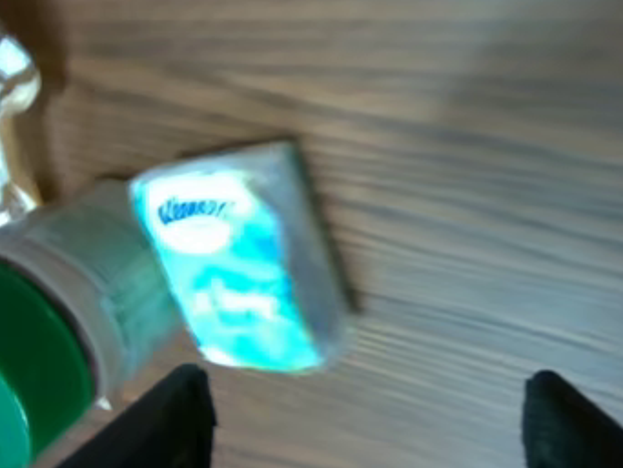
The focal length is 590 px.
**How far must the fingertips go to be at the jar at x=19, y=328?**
11.9 cm

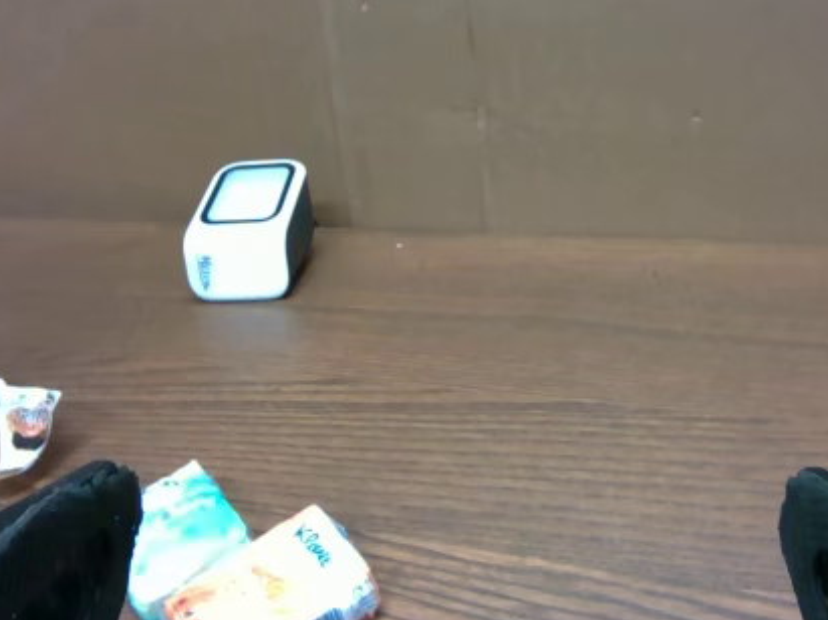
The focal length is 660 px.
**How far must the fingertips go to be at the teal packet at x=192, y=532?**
24.9 cm

